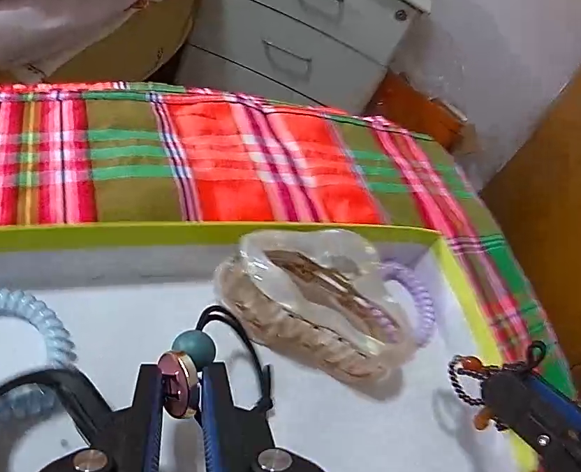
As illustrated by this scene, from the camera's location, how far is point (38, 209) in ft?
0.554

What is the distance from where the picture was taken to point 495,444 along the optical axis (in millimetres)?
203

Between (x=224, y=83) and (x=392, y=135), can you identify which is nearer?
(x=392, y=135)

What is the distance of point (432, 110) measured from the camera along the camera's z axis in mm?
1077

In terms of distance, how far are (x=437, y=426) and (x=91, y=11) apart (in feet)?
1.779

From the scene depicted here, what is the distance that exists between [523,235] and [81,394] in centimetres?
132.4

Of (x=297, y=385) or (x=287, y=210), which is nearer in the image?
(x=297, y=385)

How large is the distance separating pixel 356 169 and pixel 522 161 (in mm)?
1227

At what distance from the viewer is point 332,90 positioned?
0.843m

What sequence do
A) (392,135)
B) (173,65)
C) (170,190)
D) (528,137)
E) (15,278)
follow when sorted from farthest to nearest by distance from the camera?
(528,137), (173,65), (392,135), (170,190), (15,278)

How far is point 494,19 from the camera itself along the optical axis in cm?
107.1

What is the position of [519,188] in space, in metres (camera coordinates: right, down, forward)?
(0.757, -0.161, 1.255)

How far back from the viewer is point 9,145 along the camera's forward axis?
18.2cm

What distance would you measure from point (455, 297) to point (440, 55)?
103.3 cm

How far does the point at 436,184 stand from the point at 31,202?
310 millimetres

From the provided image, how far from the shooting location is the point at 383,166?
32.9 cm

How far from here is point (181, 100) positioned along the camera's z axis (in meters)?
0.264

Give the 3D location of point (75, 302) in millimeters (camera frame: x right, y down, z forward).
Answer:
(-85, 26, 153)

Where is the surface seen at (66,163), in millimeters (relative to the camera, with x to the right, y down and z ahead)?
(-110, -38, 191)

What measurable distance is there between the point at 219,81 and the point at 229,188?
702mm

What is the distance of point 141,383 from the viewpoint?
0.099 m

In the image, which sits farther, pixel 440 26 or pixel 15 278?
pixel 440 26

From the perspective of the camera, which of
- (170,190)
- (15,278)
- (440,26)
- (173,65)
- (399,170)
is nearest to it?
(15,278)
